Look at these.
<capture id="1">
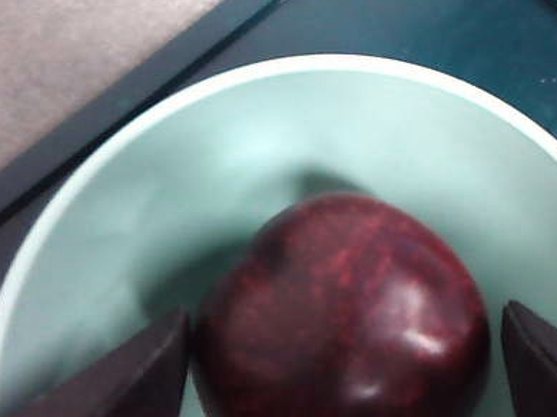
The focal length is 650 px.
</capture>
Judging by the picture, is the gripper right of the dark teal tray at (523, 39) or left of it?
left
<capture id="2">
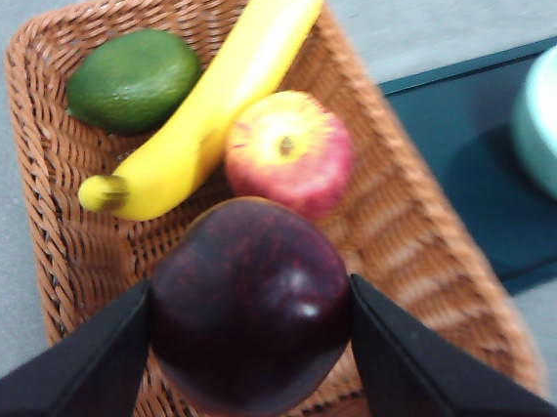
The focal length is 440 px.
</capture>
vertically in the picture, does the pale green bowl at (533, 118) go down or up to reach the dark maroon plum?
down
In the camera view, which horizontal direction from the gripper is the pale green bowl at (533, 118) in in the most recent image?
right
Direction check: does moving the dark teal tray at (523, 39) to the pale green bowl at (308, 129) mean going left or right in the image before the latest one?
left
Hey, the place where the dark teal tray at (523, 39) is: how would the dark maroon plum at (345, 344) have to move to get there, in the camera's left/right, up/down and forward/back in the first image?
right: 5.6 cm, then up: 6.8 cm, then forward: 10.3 cm
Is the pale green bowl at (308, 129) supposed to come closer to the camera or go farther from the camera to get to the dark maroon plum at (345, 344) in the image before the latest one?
closer
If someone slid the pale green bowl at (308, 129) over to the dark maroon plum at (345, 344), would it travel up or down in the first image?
down
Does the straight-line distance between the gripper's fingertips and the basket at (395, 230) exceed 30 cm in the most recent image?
no
